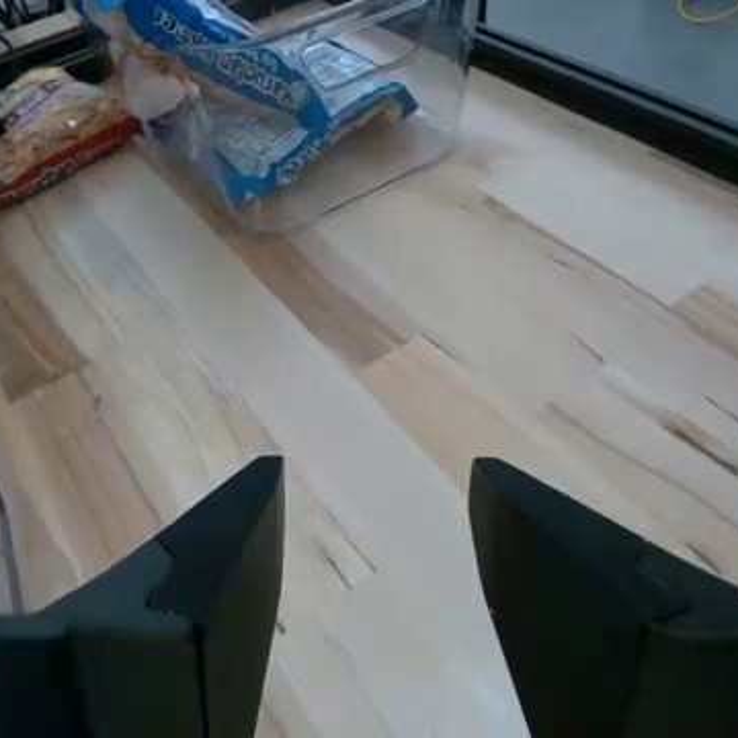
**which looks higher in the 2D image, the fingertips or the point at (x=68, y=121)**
the point at (x=68, y=121)

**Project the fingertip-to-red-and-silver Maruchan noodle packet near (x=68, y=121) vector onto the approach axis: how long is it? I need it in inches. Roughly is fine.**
14 inches

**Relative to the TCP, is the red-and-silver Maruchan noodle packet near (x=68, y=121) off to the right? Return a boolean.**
false

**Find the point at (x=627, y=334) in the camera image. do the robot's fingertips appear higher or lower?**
lower

